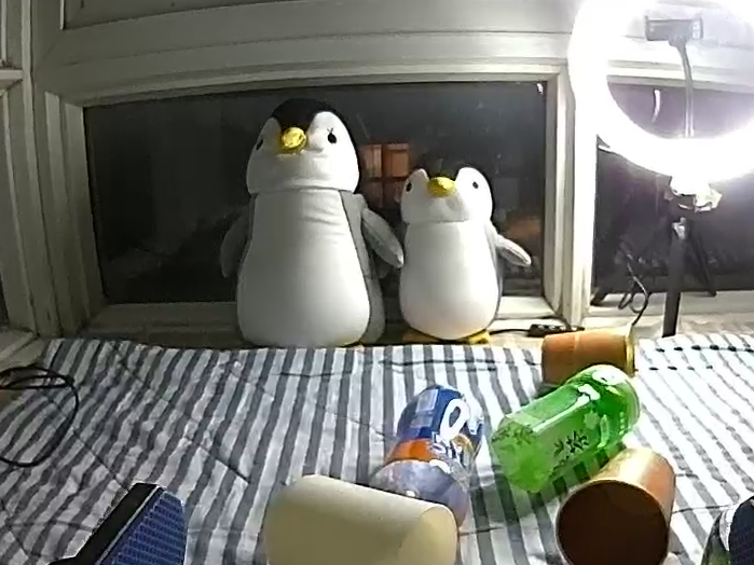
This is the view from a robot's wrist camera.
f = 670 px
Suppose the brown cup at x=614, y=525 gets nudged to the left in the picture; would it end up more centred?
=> Yes
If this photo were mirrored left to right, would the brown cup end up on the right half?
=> No
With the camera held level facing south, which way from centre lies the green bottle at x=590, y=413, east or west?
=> West
